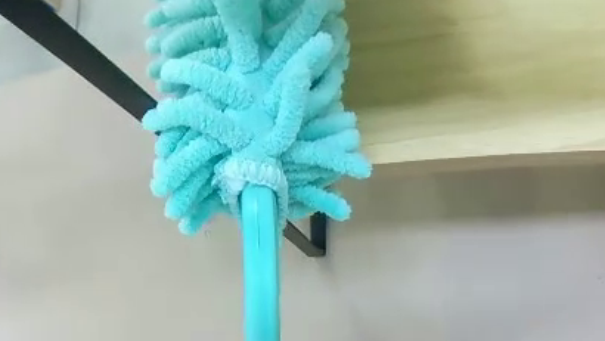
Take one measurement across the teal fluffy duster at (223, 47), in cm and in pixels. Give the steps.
Real size ≈ 5.7 cm
Edge pixels: (155, 54), (346, 37)
Apparent size = √((346 - 155)² + (54 - 37)²) = 192 px
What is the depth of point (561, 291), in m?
0.306
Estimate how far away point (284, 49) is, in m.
0.140
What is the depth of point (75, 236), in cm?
45.7
